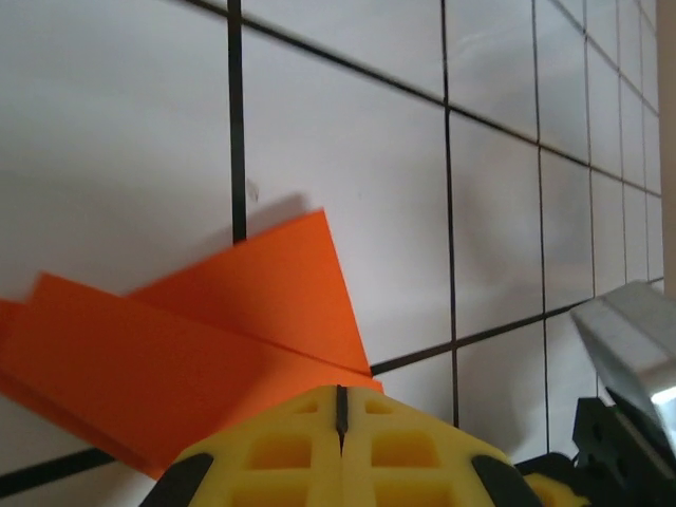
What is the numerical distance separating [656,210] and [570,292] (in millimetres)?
322

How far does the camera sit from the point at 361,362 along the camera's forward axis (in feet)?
0.434

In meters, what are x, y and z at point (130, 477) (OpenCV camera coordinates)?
(-0.043, 0.046, 0.086)

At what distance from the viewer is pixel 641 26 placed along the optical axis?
1.490ft

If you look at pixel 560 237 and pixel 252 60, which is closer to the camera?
pixel 252 60

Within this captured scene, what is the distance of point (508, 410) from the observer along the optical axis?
0.208m

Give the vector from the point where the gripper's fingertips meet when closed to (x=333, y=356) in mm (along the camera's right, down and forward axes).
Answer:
(-2, -4, 30)

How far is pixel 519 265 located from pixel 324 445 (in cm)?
18.4

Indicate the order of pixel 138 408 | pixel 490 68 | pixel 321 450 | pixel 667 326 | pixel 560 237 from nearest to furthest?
pixel 321 450
pixel 138 408
pixel 667 326
pixel 490 68
pixel 560 237

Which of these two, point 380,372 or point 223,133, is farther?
point 380,372

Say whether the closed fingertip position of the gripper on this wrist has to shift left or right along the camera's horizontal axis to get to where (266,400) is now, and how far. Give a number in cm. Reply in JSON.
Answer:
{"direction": "left", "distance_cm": 1.9}

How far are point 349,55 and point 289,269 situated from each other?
0.074m

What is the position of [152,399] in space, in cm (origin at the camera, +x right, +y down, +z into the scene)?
(-3.9, 3.1, 8.9)

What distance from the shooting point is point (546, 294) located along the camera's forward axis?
246mm

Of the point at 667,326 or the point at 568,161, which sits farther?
the point at 568,161

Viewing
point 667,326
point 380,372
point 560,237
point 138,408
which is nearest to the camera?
point 138,408

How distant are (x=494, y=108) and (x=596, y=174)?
173mm

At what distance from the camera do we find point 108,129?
0.279 feet

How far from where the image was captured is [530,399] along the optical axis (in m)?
0.228

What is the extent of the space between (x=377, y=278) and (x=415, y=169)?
0.152ft

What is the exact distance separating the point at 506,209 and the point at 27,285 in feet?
0.653

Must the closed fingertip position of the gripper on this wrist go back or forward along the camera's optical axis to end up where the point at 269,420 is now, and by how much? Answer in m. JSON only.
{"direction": "back", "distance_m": 0.019}

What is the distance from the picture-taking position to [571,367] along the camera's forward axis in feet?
0.903

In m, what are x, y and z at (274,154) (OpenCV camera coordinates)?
(-0.017, -0.027, 0.113)

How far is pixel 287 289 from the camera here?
0.371ft

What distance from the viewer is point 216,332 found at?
99 mm

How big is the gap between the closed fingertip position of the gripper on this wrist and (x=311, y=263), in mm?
41
